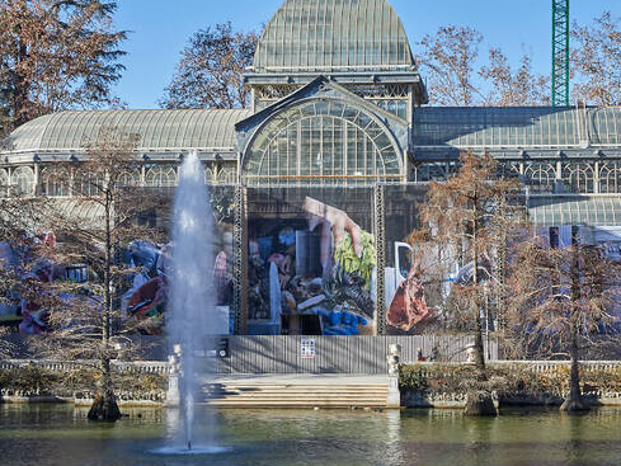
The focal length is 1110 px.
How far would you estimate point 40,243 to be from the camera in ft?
142

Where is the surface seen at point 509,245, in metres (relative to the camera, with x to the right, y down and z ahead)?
(8.43, 0.54, 46.83)

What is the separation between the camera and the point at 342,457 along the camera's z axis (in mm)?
30378

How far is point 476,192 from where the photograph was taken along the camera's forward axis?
4158 cm

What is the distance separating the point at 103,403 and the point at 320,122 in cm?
2205

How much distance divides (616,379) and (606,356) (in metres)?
6.27

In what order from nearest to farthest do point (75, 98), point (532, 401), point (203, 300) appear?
point (532, 401) → point (203, 300) → point (75, 98)

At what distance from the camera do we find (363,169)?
56.0m

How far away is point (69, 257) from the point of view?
130ft

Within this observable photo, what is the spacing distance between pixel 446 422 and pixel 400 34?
1091 inches

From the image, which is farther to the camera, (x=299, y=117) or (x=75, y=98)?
(x=75, y=98)

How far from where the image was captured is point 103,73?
252ft

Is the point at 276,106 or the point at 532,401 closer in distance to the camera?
the point at 532,401

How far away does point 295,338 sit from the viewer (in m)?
49.3

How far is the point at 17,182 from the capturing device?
198ft

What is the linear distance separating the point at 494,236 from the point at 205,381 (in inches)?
507

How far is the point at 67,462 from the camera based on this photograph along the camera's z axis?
2978 cm

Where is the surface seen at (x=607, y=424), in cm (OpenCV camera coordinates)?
(999, 645, 3717)

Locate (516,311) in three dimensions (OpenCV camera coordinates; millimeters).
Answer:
(7555, 2893, 40703)

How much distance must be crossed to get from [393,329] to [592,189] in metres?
13.8

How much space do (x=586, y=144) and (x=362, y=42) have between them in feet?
42.7

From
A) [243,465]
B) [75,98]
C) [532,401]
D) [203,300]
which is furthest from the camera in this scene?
[75,98]

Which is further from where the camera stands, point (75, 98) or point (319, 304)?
point (75, 98)
